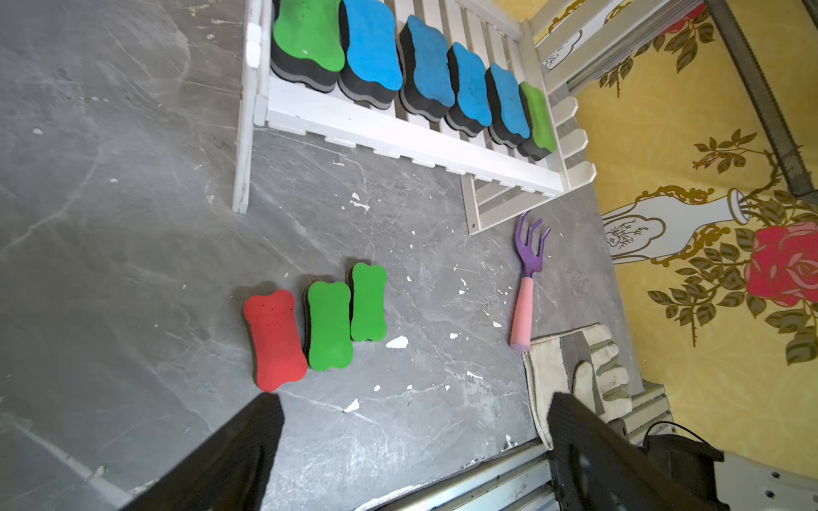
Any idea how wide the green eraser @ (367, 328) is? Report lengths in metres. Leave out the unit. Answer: 0.031
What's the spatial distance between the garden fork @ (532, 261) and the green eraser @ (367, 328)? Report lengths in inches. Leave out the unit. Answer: 11.9
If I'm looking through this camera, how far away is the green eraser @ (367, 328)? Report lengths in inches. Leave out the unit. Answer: 10.8
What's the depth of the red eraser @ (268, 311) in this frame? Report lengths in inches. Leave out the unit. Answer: 9.1
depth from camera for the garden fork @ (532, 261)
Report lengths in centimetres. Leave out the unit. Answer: 45.6
